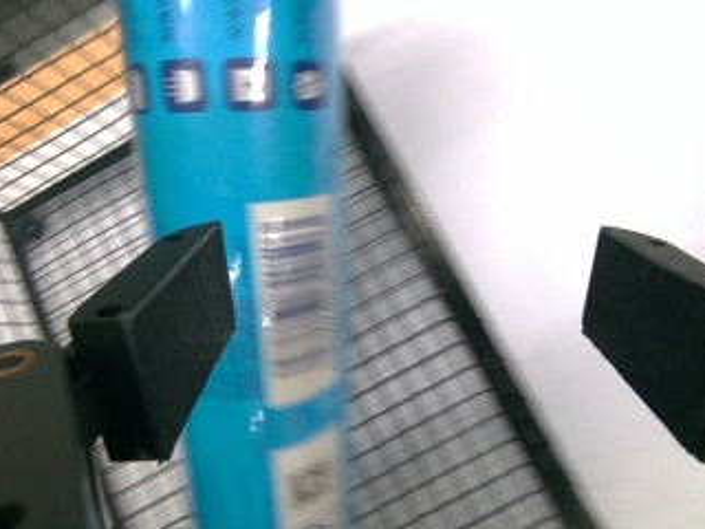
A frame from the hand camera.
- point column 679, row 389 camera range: 7.7 centimetres
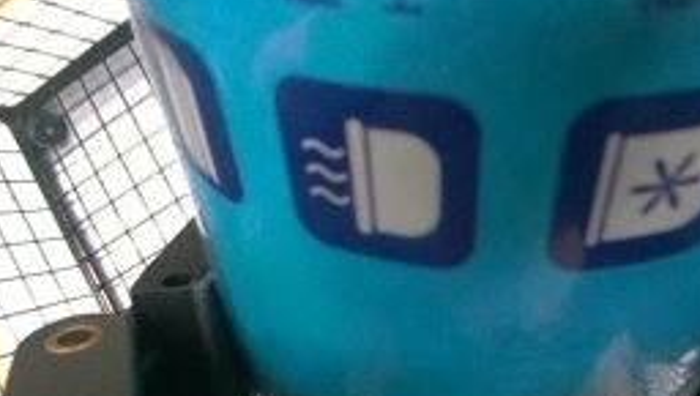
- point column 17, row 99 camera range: 24.5 centimetres
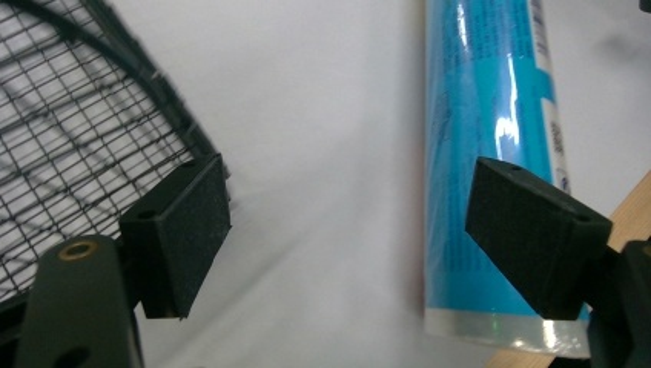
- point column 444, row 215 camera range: 14.1 centimetres
